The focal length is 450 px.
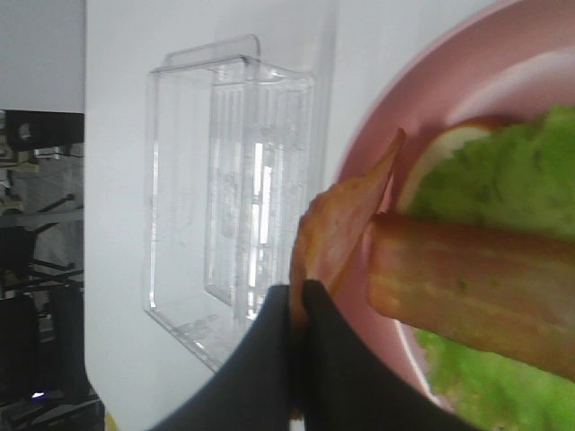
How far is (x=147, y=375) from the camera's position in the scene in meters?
0.489

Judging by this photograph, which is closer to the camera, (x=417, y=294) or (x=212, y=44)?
(x=417, y=294)

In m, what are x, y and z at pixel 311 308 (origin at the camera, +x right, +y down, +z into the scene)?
(0.005, 0.025, 0.101)

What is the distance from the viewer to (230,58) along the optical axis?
0.792 ft

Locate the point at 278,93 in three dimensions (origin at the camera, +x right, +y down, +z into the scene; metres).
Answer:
(-0.006, -0.067, 0.288)

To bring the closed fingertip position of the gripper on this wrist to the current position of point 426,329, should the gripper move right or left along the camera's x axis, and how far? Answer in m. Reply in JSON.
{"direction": "right", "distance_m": 0.054}

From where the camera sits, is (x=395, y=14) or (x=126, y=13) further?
(x=126, y=13)

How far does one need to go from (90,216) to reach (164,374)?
0.273 m

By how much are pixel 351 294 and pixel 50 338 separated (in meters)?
2.219

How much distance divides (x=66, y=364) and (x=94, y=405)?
0.334 meters

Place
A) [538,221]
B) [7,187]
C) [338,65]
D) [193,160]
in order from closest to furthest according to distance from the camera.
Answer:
[538,221]
[338,65]
[193,160]
[7,187]

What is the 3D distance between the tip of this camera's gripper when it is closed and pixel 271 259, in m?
0.182

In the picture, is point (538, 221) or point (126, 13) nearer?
point (538, 221)

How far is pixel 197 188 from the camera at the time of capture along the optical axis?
375 millimetres

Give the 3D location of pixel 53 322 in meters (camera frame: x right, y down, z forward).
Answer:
(-1.039, 0.553, 2.015)

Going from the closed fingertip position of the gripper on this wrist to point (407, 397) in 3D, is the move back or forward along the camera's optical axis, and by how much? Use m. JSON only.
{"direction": "back", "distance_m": 0.052}

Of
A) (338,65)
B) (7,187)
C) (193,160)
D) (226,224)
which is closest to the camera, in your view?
(338,65)

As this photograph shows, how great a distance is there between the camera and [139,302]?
19.52 inches

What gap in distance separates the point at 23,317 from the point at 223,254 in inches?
85.72

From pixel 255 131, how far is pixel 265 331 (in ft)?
0.645

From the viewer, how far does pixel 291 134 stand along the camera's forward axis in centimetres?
28.0

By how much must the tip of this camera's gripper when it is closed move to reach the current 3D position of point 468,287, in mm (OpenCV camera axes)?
(65, 1, 42)

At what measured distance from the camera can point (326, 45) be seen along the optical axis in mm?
256

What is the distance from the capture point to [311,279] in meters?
0.122

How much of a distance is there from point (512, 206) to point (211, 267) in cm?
25.8

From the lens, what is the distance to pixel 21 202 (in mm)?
4480

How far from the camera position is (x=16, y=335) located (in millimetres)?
2102
